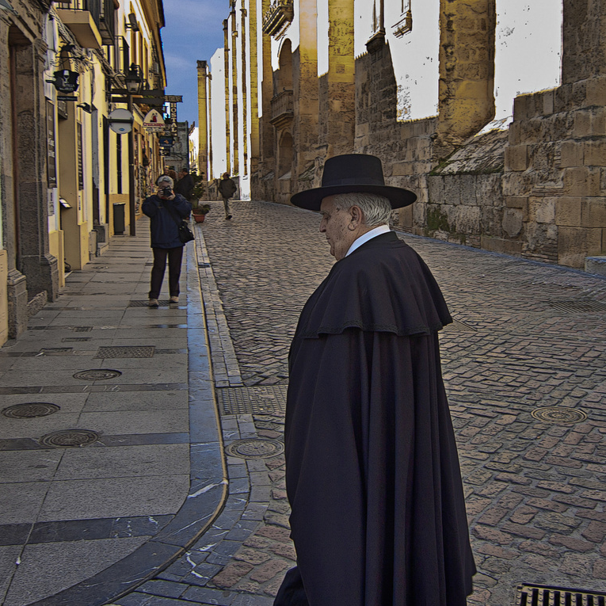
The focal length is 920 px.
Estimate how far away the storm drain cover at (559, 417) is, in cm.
618.0
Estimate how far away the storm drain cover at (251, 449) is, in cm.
570.3
